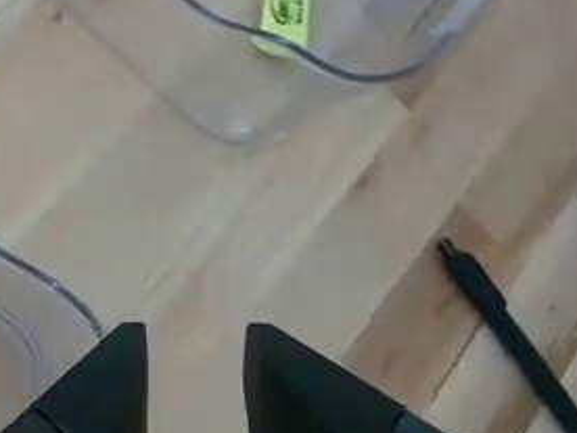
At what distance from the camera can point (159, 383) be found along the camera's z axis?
0.269m

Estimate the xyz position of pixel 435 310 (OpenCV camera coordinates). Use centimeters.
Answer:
(6.4, 4.3, 32.4)

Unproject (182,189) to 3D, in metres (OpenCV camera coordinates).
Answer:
(-0.046, -0.012, 0.289)

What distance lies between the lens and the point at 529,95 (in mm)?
368

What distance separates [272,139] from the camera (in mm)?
310

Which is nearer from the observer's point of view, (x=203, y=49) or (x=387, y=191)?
(x=203, y=49)

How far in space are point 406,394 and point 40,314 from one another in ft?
0.533

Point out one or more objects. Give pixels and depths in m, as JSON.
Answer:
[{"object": "yellow eraser", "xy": [285, 1], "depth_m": 0.323}, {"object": "black pen", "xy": [527, 371], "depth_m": 0.332}]

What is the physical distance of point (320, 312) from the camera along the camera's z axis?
0.302 meters

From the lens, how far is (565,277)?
0.354 meters

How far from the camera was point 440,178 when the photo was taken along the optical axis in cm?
33.8

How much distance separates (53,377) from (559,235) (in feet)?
0.813

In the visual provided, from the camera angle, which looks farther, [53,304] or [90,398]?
[53,304]

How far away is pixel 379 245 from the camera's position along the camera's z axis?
1.048ft

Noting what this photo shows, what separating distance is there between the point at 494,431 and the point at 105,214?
198mm

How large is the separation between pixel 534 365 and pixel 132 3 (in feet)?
0.796

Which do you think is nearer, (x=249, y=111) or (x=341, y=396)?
(x=341, y=396)

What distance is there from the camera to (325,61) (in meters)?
0.327
